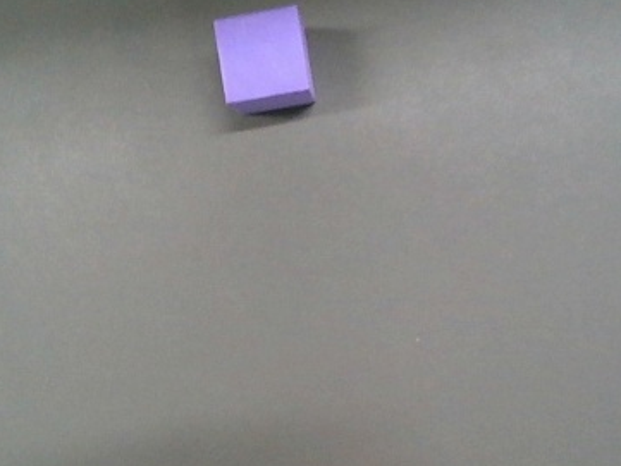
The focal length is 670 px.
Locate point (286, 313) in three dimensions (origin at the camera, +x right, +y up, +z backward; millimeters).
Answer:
(-20, -69, -563)

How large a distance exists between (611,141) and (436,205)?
0.151 m

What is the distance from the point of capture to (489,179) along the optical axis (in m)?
0.548

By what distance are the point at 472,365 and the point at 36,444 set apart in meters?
0.387

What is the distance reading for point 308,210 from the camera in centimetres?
56.0

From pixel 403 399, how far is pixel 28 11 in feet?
1.502

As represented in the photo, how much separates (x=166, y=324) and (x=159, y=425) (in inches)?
3.54

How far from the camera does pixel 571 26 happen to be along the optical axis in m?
0.541

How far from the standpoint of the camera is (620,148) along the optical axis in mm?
539

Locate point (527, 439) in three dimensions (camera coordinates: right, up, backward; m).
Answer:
(0.184, -0.175, -0.551)

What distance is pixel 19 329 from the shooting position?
22.90 inches

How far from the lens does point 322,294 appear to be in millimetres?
560

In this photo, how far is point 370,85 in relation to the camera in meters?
0.554

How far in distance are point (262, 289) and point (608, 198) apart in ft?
0.969

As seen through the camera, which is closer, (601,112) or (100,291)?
(601,112)

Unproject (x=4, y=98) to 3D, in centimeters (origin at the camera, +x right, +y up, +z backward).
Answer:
(-26.2, 11.4, -57.8)

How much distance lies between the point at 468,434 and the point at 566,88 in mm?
298

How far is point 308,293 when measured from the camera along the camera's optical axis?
56.1 centimetres

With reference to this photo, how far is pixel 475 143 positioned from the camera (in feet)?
1.799
